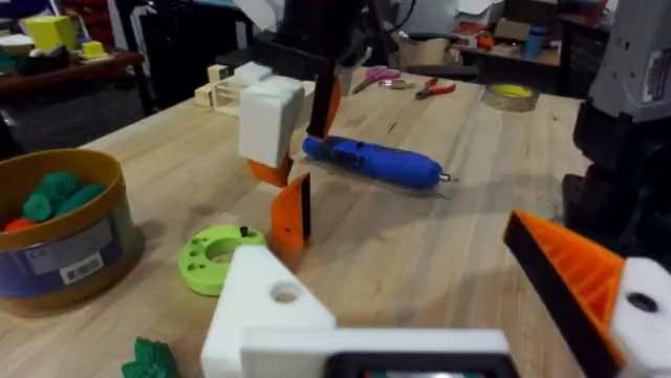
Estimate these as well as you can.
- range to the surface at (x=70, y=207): 35 cm
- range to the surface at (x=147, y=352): 28 cm
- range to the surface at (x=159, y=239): 43 cm
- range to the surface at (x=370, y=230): 45 cm
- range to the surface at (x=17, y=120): 279 cm
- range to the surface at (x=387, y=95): 84 cm
